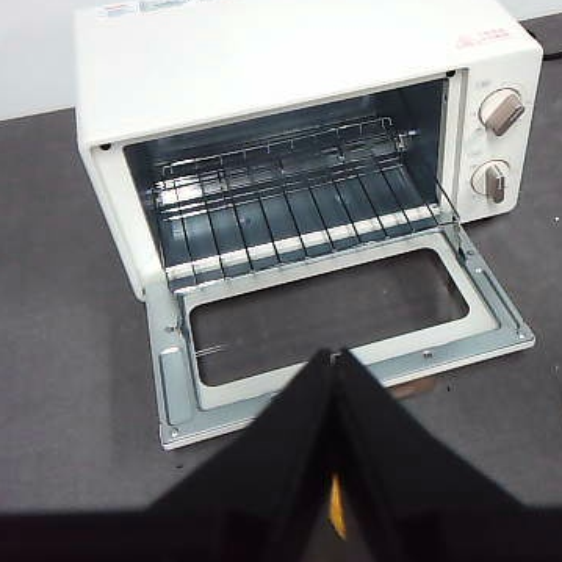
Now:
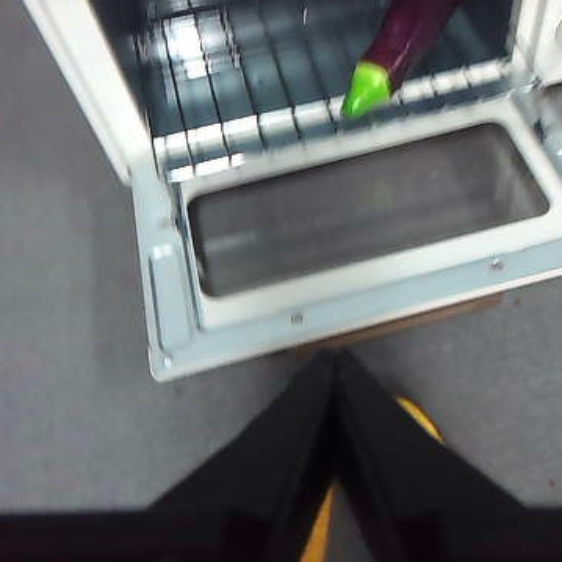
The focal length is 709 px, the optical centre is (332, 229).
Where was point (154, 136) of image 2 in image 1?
[165, 261]
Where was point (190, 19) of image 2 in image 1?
[194, 173]
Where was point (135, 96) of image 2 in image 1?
[153, 231]
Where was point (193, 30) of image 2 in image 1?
[196, 181]
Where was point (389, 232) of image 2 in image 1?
[348, 336]
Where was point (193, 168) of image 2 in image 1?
[196, 286]
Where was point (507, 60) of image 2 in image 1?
[437, 203]
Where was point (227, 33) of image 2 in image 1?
[223, 184]
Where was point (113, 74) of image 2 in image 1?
[139, 215]
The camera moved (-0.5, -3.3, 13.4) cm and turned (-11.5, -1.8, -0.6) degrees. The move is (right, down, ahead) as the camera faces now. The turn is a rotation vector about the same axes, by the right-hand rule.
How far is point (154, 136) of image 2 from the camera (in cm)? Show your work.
Same point in image 1: (165, 261)
Lens distortion: small
Without the rotation = (165, 261) rotated by (11.5, 1.8, 0.6) degrees = (187, 116)
Parallax in x = 187 - 154 = 33 px
Pixels from centre = 187 - 332 = -145 px
Depth = (focal length * move right - pixels from centre * move ahead) / parallax = (709 * (-0.5) - (-145) * 13.4) / 33 = (-354.5 - (-1943)) / 33 = 1588.5 / 33 = 48.1 cm
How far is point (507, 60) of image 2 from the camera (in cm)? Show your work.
Same point in image 1: (437, 203)
Lens distortion: small
Without the rotation = (437, 203) rotated by (11.5, 1.8, 0.6) degrees = (464, 58)
Parallax in x = 464 - 507 = -43 px
Pixels from centre = 464 - 332 = 132 px
Depth = (focal length * move right - pixels from centre * move ahead) / parallax = (709 * (-0.5) - 132 * 13.4) / (-43) = (-354.5 - 1768.8) / (-43) = -2123.3 / (-43) = 49.4 cm
